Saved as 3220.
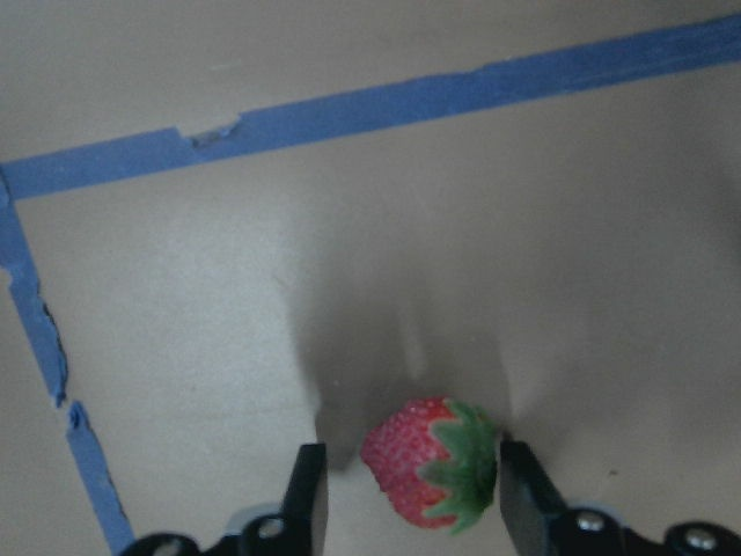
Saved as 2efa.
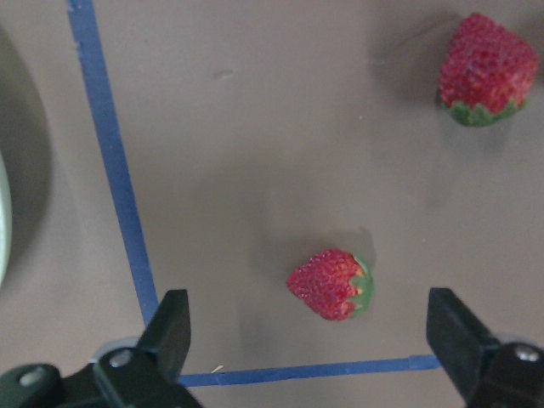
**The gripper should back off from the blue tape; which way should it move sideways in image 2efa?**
Right.

